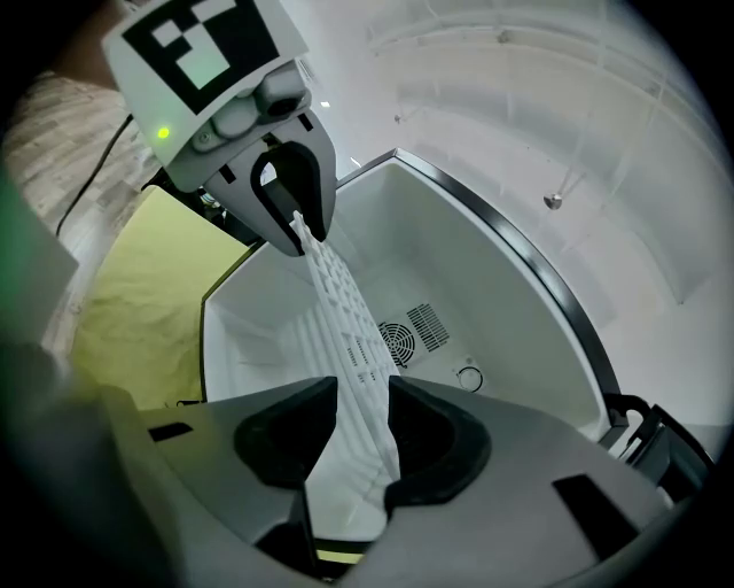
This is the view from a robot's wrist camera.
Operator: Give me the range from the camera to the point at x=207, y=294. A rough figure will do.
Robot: Around 279 mm
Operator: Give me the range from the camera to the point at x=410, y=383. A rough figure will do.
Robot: Around 85 mm
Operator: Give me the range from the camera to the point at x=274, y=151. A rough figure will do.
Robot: Around 98 mm
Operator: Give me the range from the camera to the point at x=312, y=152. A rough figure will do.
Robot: Around 109 mm
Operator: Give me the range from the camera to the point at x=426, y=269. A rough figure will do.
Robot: Around 350 mm
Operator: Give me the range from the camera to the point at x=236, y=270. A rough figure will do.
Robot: Around 256 mm
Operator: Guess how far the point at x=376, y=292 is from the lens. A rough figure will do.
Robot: Around 376 mm
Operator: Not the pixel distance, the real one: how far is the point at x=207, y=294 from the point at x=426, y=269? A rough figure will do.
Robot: Around 454 mm
